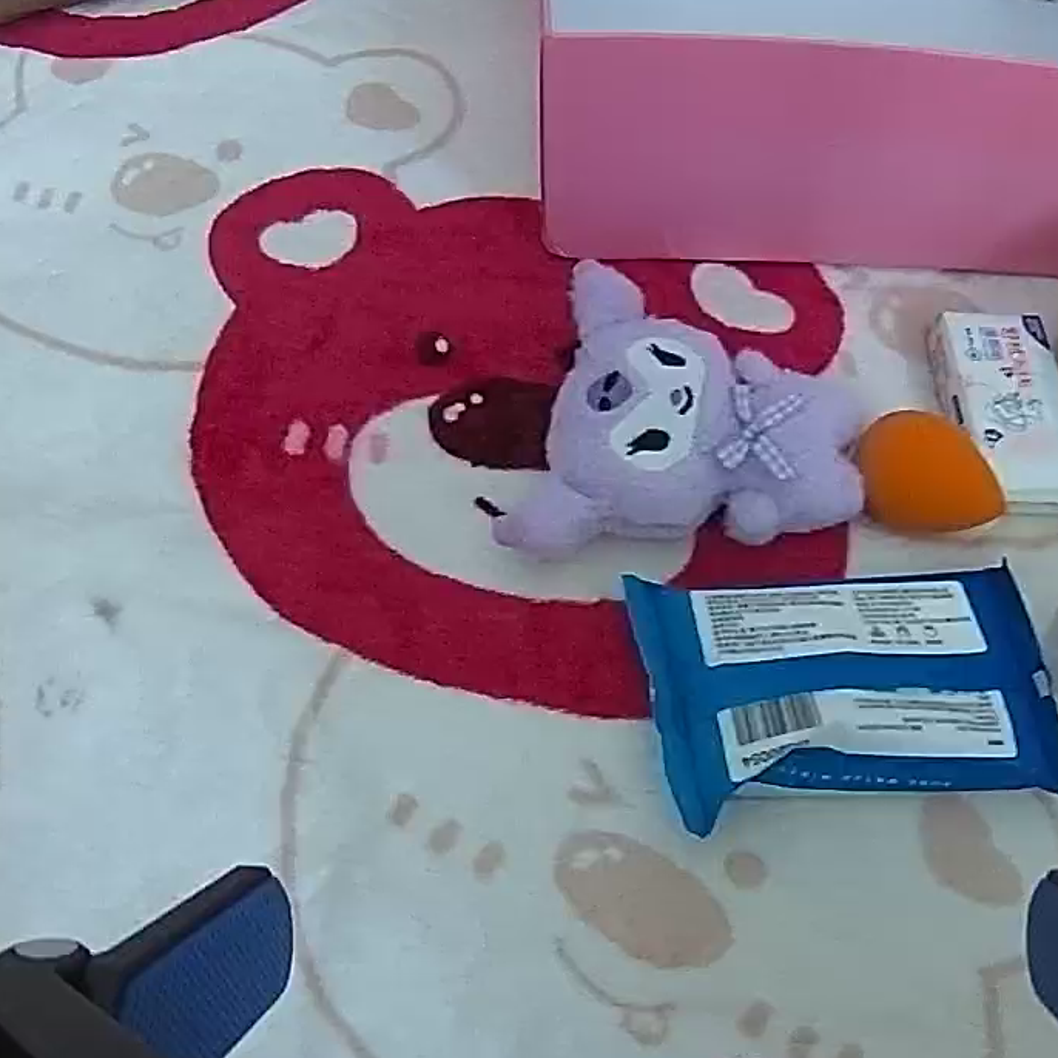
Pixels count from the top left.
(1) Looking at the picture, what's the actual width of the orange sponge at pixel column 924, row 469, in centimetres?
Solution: 4.1 centimetres.
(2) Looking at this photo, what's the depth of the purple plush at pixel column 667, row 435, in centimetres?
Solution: 35.5 centimetres.
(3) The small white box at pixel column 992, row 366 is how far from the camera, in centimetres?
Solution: 40.0 centimetres.
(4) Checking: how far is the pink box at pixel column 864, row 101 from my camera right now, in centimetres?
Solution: 35.5 centimetres.
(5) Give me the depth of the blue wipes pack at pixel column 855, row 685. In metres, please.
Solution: 0.330 metres.
